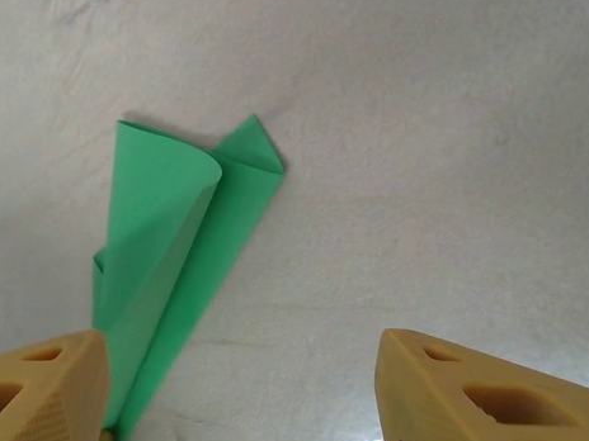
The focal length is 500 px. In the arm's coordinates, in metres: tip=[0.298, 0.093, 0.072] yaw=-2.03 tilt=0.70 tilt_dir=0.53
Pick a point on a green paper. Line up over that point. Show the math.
Green paper: at (187, 204)
Going straight down, the gripper lands at: (366, 272)
Offset right in the picture ≈ -0.065 m
Offset up in the picture ≈ 0.015 m
Picture right, in the arm's axes = (cos(yaw), sin(yaw)) = (cos(-2.03), sin(-2.03)) = (-0.443, -0.896)
Picture up, in the arm's axes = (-sin(yaw), cos(yaw)) = (0.896, -0.443)
Move = offset right × picture right + offset up × picture up = -0.065 × (-0.443, -0.896) + 0.015 × (0.896, -0.443) = (0.042, 0.052) m
Goal = tip + move = (0.298, 0.093) + (0.042, 0.052) = (0.340, 0.145) m
Distance to move = √(0.042² + 0.052²) = 0.067 m
Lined up before moving (within 0.02 m)? 0.067 ≥ 0.02, so no
